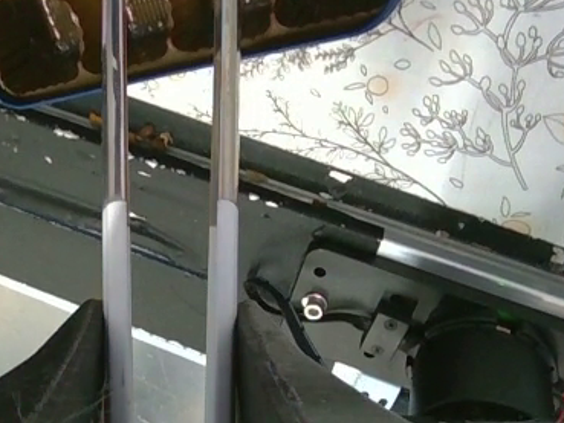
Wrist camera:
depth of the spot at column 401, row 214
Answer in cm. Round it. Number only.
35
What's the spatial distance between the spot at column 505, row 87 and the spot at column 338, row 286 (cm)? Round it. Number only.
13
So how far is the spot at column 494, row 370 from the spot at column 431, row 377 (cm)? Round it. Number only.
3
Which is closest to the camera between the spot at column 494, row 370 and the spot at column 338, row 286?
spot at column 494, row 370
